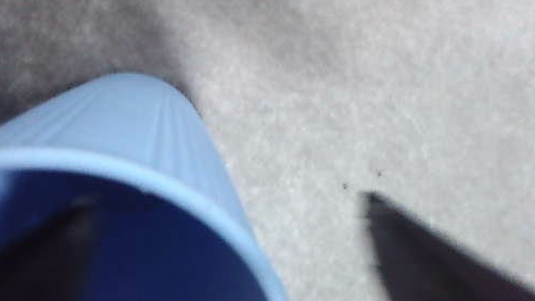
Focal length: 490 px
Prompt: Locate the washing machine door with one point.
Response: I can't find the washing machine door in this picture.

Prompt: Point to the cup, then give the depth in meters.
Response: (126, 124), 0.094 m

